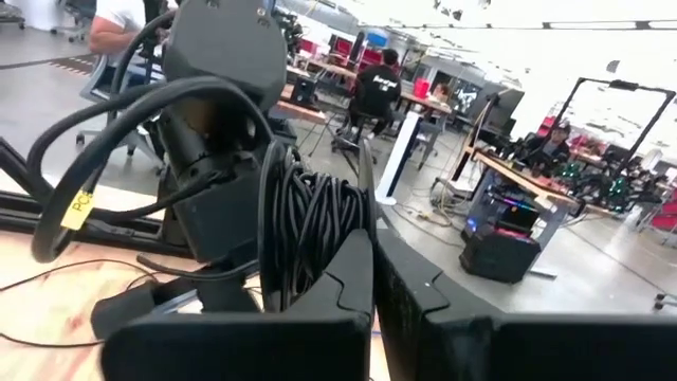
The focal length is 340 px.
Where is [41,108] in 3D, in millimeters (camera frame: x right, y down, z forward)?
(-2333, -622, 2656)

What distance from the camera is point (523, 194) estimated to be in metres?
3.078

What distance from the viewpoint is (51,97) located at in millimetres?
2883

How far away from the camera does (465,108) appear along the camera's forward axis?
4.742 metres

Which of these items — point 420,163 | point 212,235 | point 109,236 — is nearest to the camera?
point 212,235

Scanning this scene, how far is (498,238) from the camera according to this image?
2575mm

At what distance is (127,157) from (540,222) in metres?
3.392

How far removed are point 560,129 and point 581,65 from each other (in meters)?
1.520

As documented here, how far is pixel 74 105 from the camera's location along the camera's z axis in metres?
2.912

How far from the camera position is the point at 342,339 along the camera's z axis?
0.108 feet

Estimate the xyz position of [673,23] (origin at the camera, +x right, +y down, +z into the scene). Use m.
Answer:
(3.111, -1.513, 3.139)

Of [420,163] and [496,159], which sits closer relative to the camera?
[496,159]

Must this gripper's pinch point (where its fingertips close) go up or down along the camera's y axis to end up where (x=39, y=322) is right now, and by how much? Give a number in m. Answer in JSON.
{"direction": "down", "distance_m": 0.137}

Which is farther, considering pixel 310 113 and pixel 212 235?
pixel 310 113

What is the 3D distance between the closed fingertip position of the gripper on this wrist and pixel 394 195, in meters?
3.666

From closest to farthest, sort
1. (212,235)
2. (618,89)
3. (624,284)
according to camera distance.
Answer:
(212,235)
(618,89)
(624,284)

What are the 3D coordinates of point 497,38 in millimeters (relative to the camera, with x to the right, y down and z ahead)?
(2230, -2070, 4702)

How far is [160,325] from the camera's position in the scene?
0.034 metres

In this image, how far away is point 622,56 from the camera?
3923mm

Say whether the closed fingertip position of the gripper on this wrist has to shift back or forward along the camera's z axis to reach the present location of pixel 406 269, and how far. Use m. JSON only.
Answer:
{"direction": "back", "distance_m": 0.034}

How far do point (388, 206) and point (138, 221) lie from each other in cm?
295.3

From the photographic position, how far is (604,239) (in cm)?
437.1

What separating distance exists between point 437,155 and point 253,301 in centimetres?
502.4

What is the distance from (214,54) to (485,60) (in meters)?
5.475

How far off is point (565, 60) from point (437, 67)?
1585mm

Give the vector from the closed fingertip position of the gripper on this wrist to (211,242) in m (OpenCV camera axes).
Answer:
(-0.074, 0.009, 0.060)

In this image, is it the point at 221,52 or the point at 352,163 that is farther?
the point at 352,163
